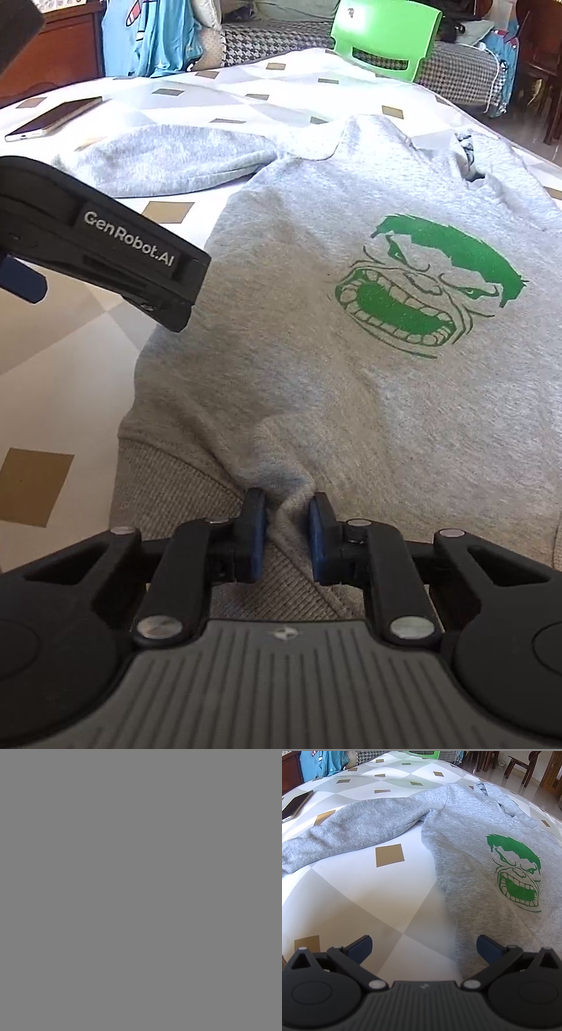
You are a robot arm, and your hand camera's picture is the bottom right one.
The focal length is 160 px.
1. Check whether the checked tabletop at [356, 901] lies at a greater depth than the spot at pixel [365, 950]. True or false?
true
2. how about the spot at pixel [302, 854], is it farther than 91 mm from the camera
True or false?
true
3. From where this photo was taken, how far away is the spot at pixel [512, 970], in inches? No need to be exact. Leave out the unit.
3
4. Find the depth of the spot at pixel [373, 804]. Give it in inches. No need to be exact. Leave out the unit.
11
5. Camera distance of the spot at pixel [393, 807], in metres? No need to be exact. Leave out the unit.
0.30
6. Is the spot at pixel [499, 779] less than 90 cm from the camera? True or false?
false
